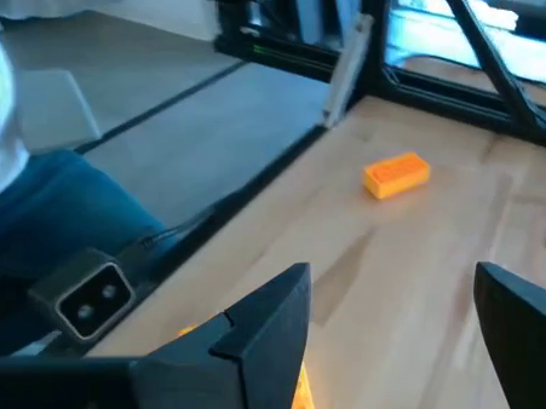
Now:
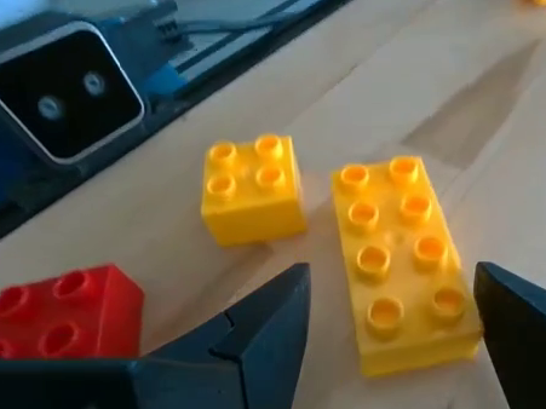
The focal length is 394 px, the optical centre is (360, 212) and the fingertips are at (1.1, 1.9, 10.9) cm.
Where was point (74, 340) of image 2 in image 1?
out of view
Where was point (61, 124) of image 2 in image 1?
[89, 318]
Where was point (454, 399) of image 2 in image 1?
out of view
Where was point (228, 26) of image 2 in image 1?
[179, 225]
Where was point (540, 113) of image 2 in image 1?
[368, 285]
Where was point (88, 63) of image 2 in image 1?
[107, 281]
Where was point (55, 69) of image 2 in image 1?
[89, 289]
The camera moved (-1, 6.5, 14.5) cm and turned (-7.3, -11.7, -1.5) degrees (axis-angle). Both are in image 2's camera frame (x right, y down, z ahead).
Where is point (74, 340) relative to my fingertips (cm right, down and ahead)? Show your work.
Match in image 1: out of view, so can't triangulate
Depth by eye ≈ 9.6 cm
Right of the camera = (x − centre x) × depth ÷ focal length = (74 − 360) × 9.6 ÷ 394 = -7.0 cm
Down from the camera = (y − centre y) × depth ÷ focal length = (340 − 212) × 9.6 ÷ 394 = 3.1 cm
From the fingertips = (right, down, depth) − fingertips = (-7.0, 3.1, 9.6) − (1.1, 1.9, 10.9) = (-8.1, 1.2, -1.3) cm
Between the fingers? no
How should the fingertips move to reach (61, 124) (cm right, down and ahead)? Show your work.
Match in image 1: (89, 318)
Lens distortion: small
With the camera's turn undone = (89, 318) rotated by (7.3, 11.7, 1.5) degrees = (197, 252)
Parallax in x = 197 − 61 = 136 px
Pixels from centre = 197 − 360 = -163 px
Depth = (focal length × move right − pixels from centre × move ahead) ÷ parallax = (394 × (-1) − (-163) × 14.5) ÷ 136 = (-394 − (-2363.5)) ÷ 136 = 1969.5 ÷ 136 = 14.5 cm
Right of the camera ≈ -11.2 cm
Down from the camera ≈ -3.3 cm
From the fingertips = (right, down, depth) − fingertips = (-11.2, -3.3, 14.5) − (1.1, 1.9, 10.9) = (-12.3, -5.2, 3.6) cm
Between the fingers? no
